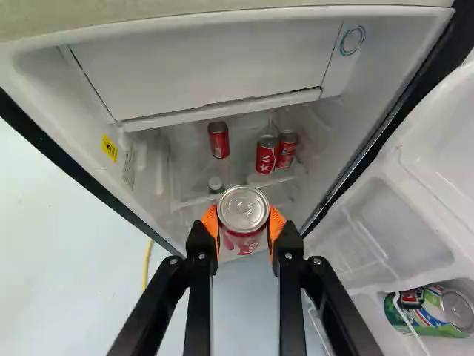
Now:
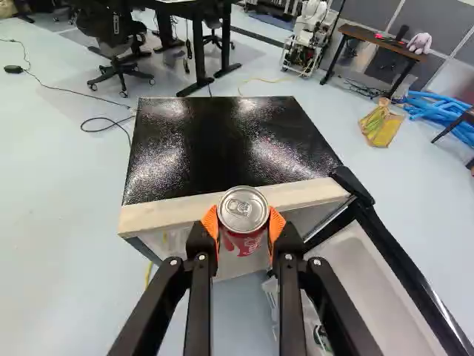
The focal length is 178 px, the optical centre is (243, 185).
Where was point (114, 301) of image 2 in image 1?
[107, 291]
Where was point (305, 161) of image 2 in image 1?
out of view
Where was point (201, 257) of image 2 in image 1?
on the gripper
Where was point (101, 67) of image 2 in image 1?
hidden
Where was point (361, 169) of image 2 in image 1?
hidden
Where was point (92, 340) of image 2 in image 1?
[82, 338]
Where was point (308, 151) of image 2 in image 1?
out of view
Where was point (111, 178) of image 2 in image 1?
hidden
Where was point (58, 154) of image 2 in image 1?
hidden
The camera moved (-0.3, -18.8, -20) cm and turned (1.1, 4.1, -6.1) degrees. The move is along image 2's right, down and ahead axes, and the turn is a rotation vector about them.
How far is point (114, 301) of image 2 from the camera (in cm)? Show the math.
Match in image 1: (107, 291)
Lens distortion: small
With the camera's turn undone = (107, 291) rotated by (-1.1, -4.1, 6.1) degrees = (72, 286)
Shift in x = 72 - 114 = -42 px
Pixels from centre = 72 - 243 = -171 px
Depth = (focal length * move right - pixels from centre * move ahead) / shift = (178 * (-0.3) - (-171) * (-20)) / (-42) = (-53.4 - 3420) / (-42) = -3473.4 / (-42) = 82.7 cm
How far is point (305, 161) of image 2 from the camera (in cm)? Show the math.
Match in image 1: out of view, so can't triangulate
Depth by eye ≈ 41.6 cm
